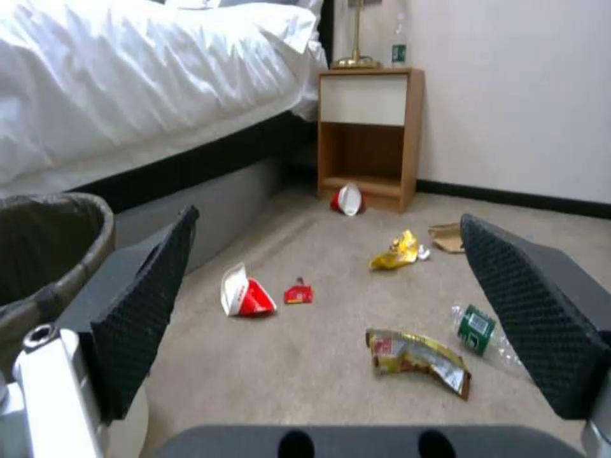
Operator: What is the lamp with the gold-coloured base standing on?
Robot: The lamp is standing on top of the nightstand.
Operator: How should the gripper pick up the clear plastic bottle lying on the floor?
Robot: Grip it gently around its middle so the thin plastic doesn't get crushed, then lift it slowly.
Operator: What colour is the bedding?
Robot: The bedding is white.
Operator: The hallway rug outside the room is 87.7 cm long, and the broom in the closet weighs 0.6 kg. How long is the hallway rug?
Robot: 87.7 cm
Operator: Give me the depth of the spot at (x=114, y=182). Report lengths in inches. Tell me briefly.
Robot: Roughly 26.1 inches.
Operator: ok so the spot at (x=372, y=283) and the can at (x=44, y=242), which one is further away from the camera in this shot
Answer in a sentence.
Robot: The spot at (x=372, y=283) is deeper.
